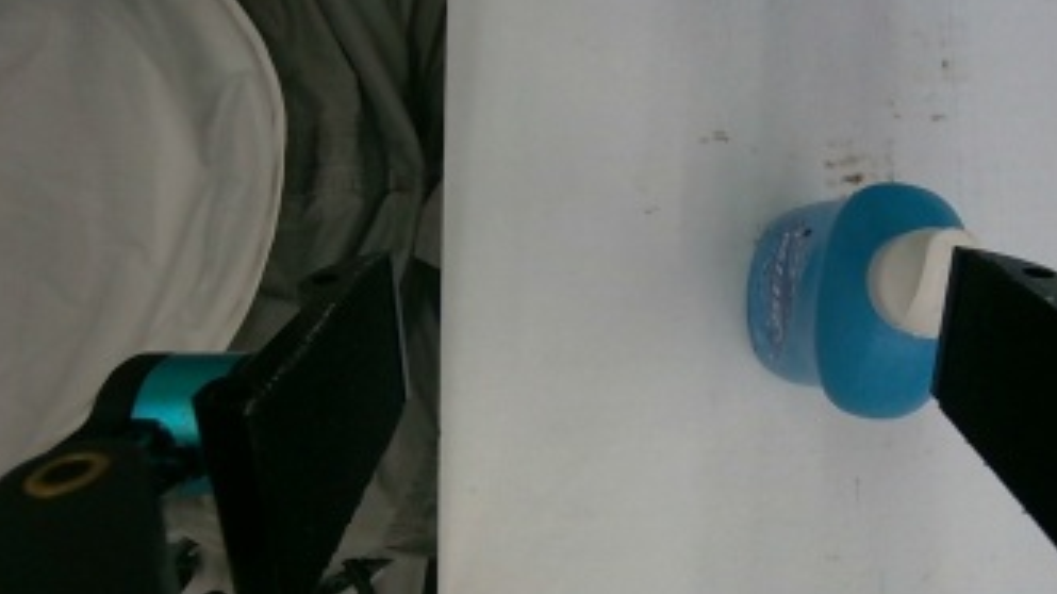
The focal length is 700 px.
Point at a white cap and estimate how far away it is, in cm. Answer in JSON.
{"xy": [908, 266], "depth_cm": 20.5}
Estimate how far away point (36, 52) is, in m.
0.31
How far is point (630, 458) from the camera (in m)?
0.39
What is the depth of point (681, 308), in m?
0.40
